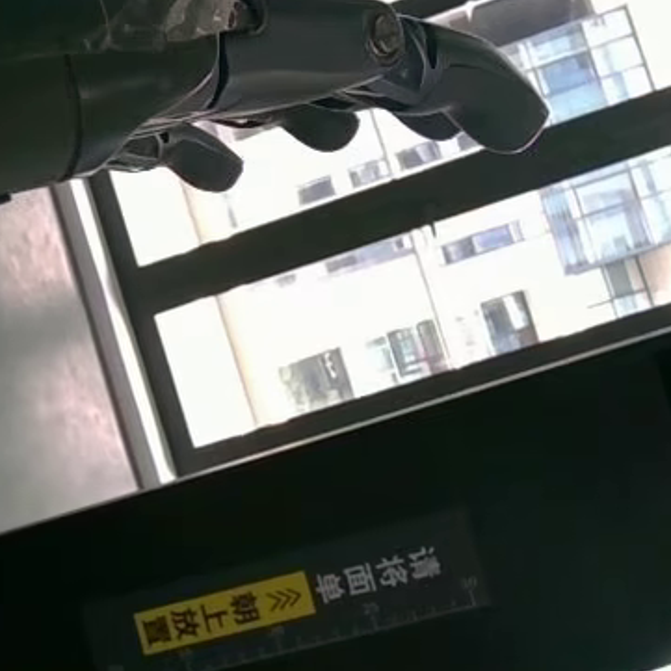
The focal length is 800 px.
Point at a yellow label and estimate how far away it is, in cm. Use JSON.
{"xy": [264, 605], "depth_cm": 35.7}
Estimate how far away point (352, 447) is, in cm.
35.4
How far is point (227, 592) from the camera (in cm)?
36.0
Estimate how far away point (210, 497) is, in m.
0.36
